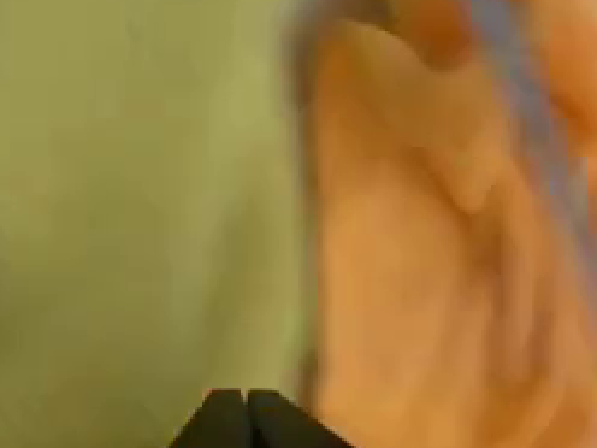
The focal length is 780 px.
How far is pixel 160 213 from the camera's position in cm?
18.6

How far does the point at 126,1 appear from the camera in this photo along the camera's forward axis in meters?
0.188

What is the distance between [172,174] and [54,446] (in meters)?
0.073

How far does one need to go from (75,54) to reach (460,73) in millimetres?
136

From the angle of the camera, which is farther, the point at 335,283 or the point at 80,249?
the point at 335,283

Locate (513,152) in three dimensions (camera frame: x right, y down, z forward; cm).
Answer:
(7.3, -2.4, 28.9)

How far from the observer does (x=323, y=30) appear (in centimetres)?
25.2

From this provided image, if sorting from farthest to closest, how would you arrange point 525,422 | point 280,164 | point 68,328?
point 525,422 → point 280,164 → point 68,328

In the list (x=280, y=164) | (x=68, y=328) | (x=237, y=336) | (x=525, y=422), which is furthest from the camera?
(x=525, y=422)

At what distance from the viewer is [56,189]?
16.2 centimetres

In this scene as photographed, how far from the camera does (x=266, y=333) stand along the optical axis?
0.207m

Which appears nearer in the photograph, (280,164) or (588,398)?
(280,164)

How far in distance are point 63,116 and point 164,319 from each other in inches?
2.04

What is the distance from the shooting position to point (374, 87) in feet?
0.825

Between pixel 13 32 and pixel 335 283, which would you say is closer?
pixel 13 32

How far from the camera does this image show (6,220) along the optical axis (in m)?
0.150

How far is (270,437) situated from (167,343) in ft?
0.314

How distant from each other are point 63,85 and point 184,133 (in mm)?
37

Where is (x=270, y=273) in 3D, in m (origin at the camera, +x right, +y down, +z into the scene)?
(-0.008, 0.014, 0.213)

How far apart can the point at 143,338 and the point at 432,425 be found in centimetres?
12.7

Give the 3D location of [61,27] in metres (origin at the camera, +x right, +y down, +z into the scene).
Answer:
(-0.053, -0.044, 0.171)

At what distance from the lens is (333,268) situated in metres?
0.233

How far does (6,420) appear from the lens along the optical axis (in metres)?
0.146
